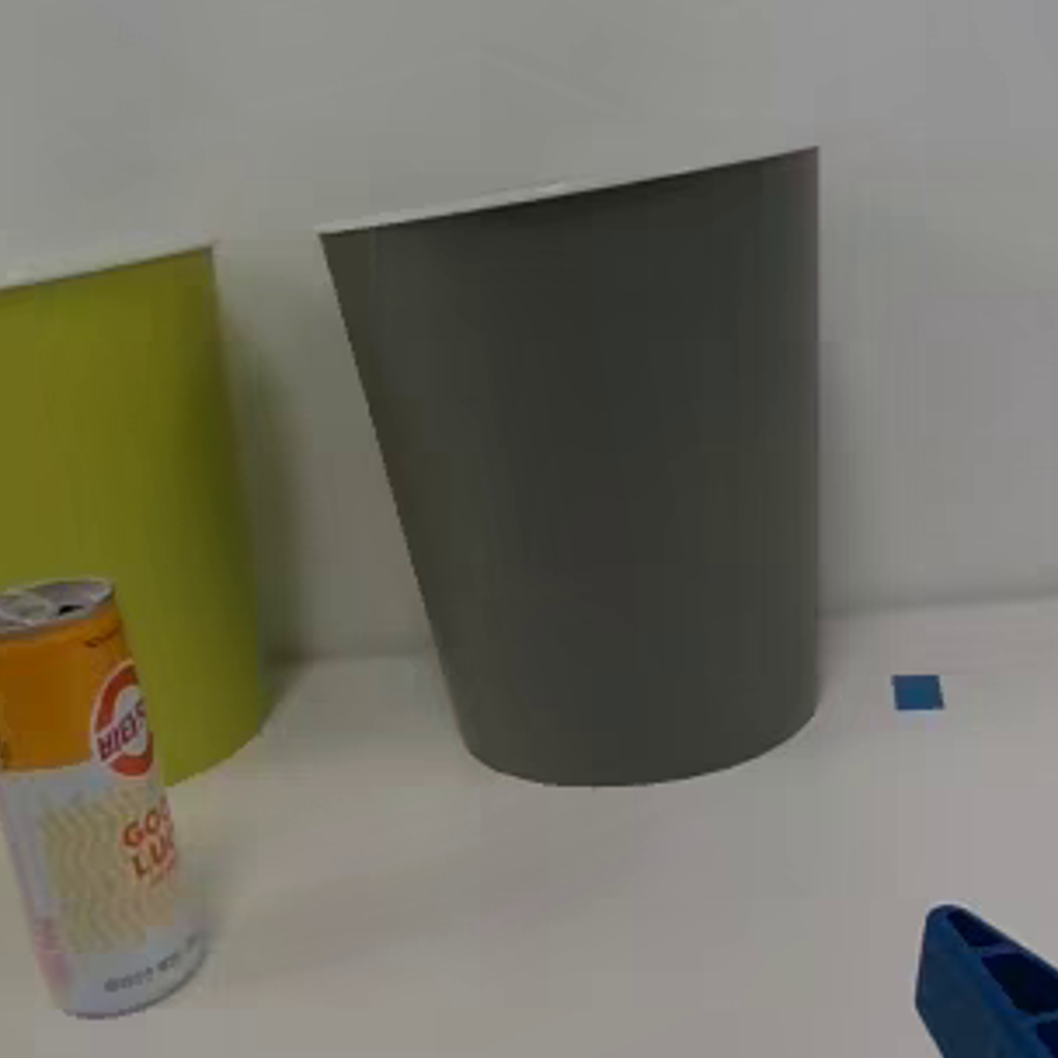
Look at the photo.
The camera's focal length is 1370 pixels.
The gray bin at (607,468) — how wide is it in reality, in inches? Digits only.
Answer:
7
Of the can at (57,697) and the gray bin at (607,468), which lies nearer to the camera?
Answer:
can
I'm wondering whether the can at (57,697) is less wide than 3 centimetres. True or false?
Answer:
false
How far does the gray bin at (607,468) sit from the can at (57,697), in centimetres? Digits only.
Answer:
21
